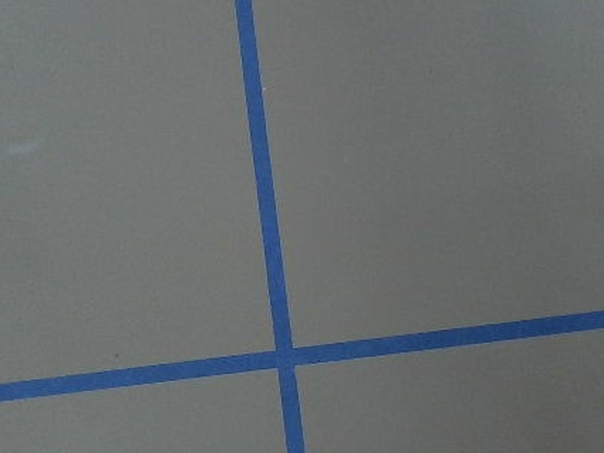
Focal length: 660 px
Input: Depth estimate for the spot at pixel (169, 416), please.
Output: Roughly 38.9 centimetres.
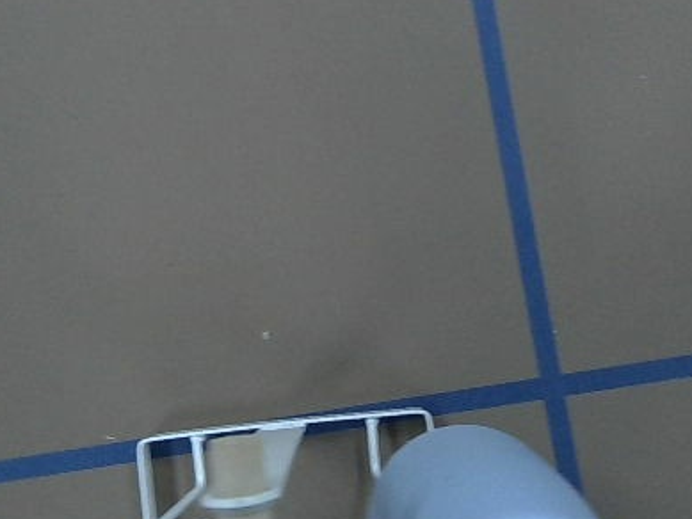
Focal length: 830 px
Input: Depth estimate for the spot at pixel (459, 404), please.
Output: Roughly 38.2 centimetres.
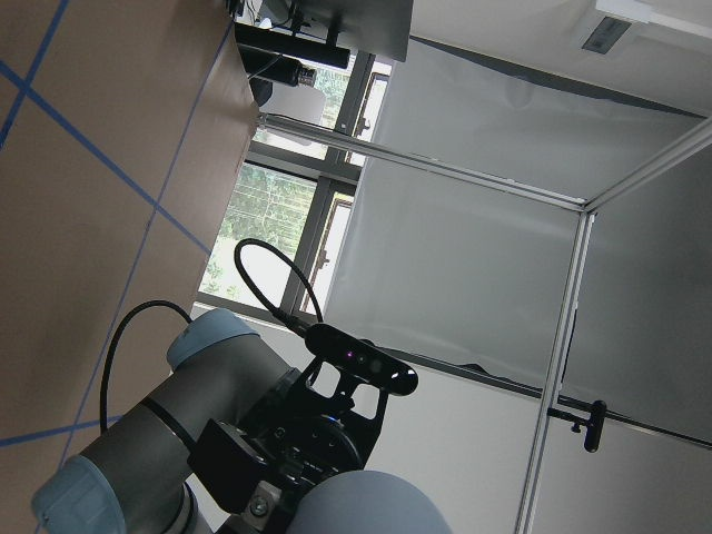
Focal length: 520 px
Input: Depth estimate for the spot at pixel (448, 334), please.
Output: Roughly 258.8 centimetres.
